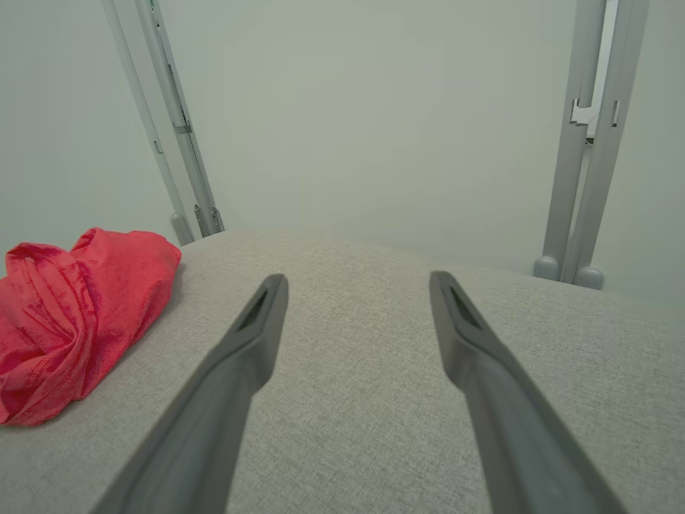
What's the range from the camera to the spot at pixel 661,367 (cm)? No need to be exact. 23 centimeters
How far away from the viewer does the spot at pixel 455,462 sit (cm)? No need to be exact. 19 centimeters
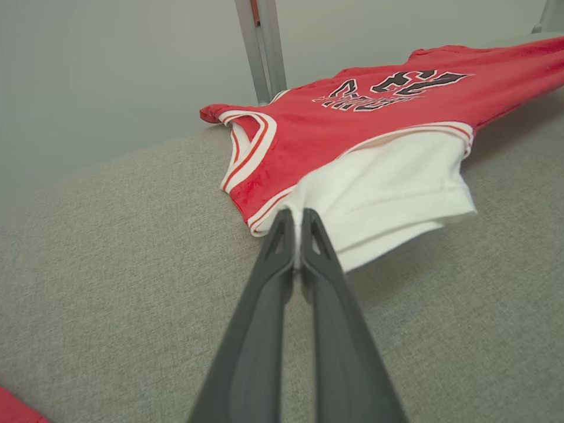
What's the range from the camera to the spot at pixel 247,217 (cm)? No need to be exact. 23 centimeters
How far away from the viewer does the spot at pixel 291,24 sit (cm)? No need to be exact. 62 centimeters
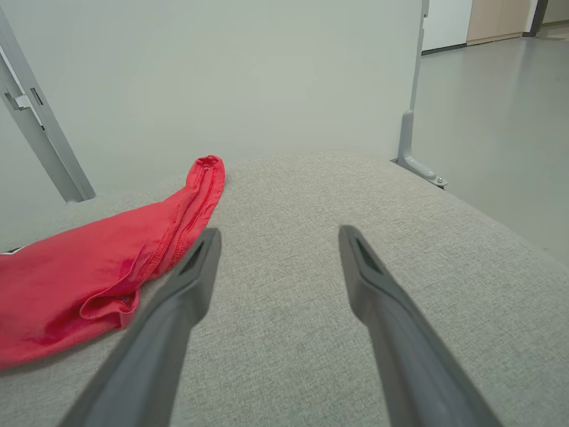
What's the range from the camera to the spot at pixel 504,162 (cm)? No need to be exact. 134 centimeters
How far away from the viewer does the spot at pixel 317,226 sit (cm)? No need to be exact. 31 centimeters
